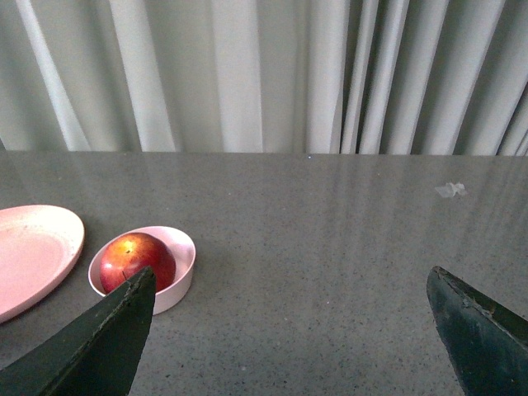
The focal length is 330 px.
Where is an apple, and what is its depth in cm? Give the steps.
Position in the image: (136, 251)
Endpoints: (100, 262), (174, 261)
Size in the image = sqrt((174 - 100)^2 + (262 - 261)^2) = 74 px
Actual size ≈ 7.7 cm
Depth = focal length * actual size / size in the image = 330 * 7.7 / 74 = 34.3 cm
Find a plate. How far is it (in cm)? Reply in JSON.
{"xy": [41, 235], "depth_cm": 48.8}
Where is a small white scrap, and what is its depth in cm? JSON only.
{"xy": [448, 191], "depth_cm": 59.7}
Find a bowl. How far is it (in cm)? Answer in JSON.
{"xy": [178, 242], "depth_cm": 43.1}
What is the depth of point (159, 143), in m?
0.748
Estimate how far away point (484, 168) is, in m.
0.683
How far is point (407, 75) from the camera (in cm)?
61.9
